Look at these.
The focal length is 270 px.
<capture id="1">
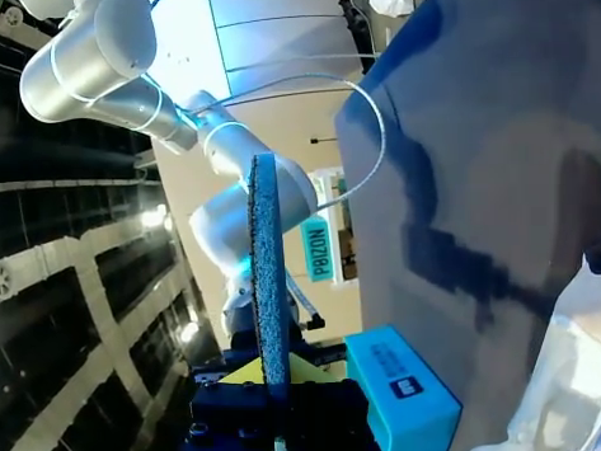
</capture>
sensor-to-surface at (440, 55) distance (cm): 28.5
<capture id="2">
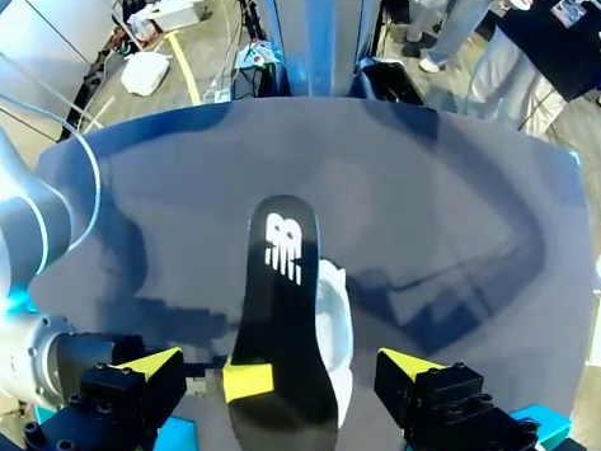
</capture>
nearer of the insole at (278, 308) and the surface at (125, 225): insole at (278, 308)
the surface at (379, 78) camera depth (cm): 101.1
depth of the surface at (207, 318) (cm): 42.0
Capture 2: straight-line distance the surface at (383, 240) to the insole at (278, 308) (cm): 28.5
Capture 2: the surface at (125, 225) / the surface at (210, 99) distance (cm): 114.4
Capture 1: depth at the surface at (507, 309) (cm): 25.0
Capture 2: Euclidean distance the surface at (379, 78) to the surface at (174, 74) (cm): 134.8
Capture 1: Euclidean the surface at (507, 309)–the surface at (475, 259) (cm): 8.7
